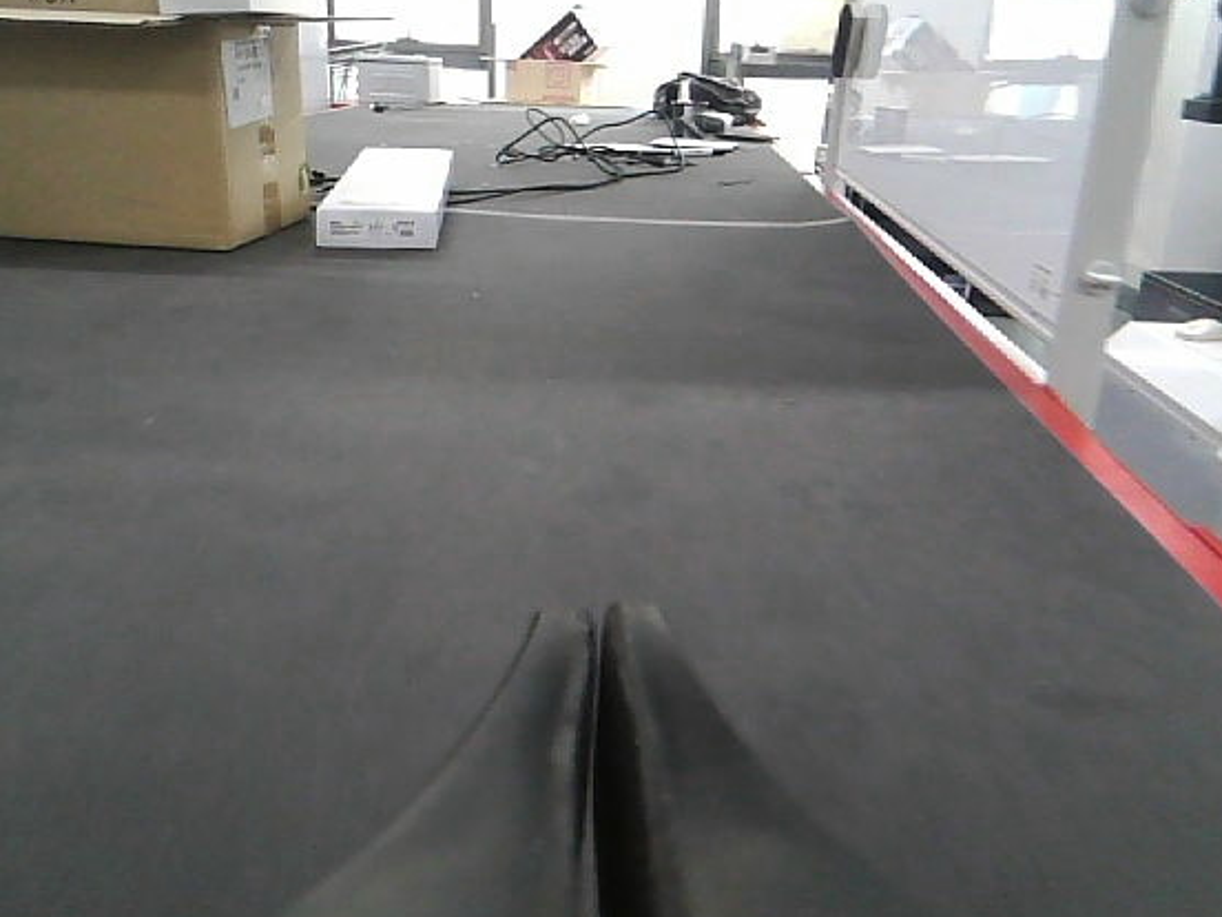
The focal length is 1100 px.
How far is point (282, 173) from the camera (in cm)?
132.2
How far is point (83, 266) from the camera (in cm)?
112.1
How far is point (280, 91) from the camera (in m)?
1.30
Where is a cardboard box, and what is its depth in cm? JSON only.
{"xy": [47, 125], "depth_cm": 117.4}
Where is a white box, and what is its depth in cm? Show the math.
Location: (386, 202)
Endpoints: (326, 198), (446, 198)
Apparent span = 446 − 326 = 120 px
Real span ≈ 13.9 cm
Distance from the camera = focal length × real span / apparent span = 1100 × 13.9 / 120 = 127.4 cm
